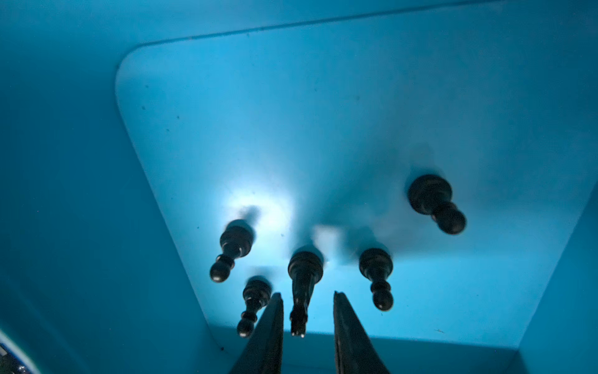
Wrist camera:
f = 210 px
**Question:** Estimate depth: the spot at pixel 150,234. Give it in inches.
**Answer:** 3.9 inches.

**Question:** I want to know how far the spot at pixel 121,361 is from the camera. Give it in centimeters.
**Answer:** 8.4 centimeters.

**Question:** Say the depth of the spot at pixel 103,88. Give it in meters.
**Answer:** 0.079 meters.

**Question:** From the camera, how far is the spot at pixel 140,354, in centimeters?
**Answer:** 9.2 centimeters.

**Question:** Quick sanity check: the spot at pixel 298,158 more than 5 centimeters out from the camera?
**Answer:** Yes.

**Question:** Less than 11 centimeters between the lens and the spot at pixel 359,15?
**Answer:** Yes.

